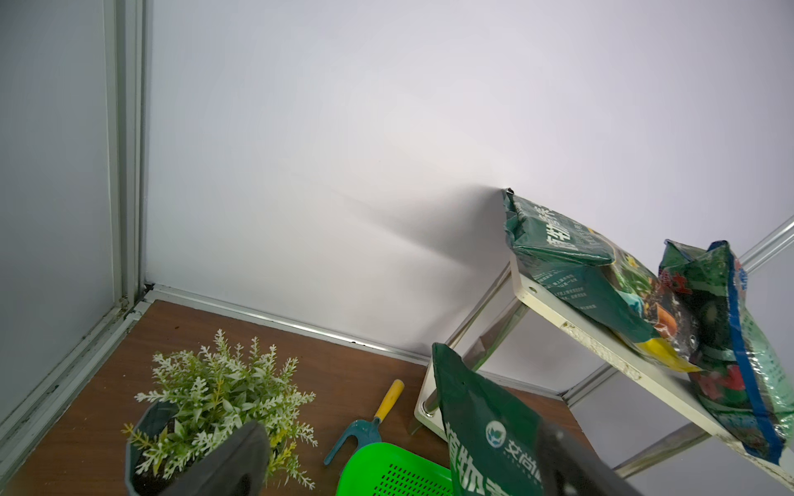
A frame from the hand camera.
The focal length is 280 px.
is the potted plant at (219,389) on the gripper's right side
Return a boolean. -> False
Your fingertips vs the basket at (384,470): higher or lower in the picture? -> The fingertips are higher in the picture.
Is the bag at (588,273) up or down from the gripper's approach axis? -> In the gripper's frame, pointing straight at the bag at (588,273) requires the gripper to move down.
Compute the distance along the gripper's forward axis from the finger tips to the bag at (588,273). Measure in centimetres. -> About 23.2 centimetres along the axis.
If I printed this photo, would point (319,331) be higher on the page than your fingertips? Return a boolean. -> True.
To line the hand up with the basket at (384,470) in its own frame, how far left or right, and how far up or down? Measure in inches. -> The alignment correction needed for the basket at (384,470) in gripper coordinates is 0.7 inches left and 13.0 inches down.
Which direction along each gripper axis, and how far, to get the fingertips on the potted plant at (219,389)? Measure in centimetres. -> Go 15.7 centimetres left, 11.6 centimetres down and 11.0 centimetres forward.
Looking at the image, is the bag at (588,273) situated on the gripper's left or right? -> Right, as far as I can tell.
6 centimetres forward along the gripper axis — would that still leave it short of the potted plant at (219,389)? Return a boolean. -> True
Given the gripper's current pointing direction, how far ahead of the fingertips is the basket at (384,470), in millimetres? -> 164 millimetres from the fingertips.
